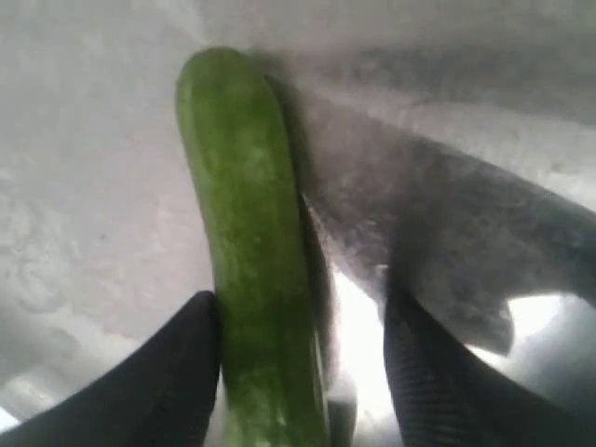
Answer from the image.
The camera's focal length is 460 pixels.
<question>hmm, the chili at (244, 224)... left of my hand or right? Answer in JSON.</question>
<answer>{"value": "left"}</answer>
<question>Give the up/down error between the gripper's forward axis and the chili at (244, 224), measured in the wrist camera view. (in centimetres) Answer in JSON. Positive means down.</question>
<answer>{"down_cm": -3.2}</answer>
